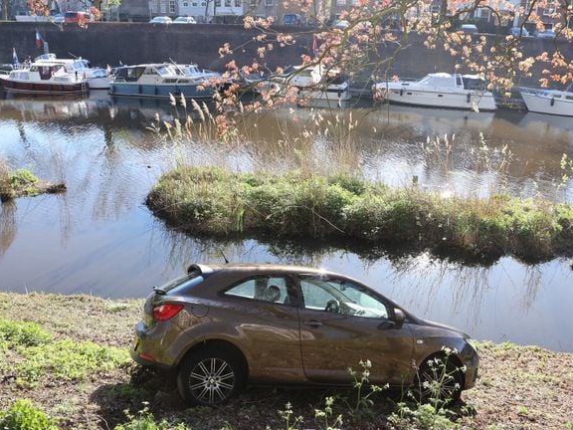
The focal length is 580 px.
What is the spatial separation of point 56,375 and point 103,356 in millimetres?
728

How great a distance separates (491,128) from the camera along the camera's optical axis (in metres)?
30.5

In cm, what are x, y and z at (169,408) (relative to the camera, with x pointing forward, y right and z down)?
(536, -109, 180)

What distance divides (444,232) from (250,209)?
4.77 m

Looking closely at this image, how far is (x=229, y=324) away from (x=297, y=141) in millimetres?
16005

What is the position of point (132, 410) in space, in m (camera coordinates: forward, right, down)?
(5.19, -1.39, 1.76)

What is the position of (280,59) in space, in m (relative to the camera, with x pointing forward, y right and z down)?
(43.91, -0.49, -11.88)

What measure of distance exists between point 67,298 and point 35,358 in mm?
3895

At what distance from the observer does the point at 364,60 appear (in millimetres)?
8322

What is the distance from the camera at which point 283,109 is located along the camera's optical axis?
31.9m

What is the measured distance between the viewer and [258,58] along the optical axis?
140ft

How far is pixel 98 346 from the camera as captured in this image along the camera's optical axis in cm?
673

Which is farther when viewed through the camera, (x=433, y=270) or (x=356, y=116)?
(x=356, y=116)

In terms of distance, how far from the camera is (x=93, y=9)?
32.0 ft

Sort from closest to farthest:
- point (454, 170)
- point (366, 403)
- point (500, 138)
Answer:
point (366, 403) < point (454, 170) < point (500, 138)

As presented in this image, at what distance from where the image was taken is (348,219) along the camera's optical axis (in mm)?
14000

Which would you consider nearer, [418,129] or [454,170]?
[454,170]

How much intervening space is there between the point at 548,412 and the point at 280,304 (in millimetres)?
2994

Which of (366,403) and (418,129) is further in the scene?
(418,129)

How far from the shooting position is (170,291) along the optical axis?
5506 mm

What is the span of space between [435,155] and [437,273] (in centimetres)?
1146

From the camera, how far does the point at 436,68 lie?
4216 centimetres

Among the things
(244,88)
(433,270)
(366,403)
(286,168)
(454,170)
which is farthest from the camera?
(454,170)
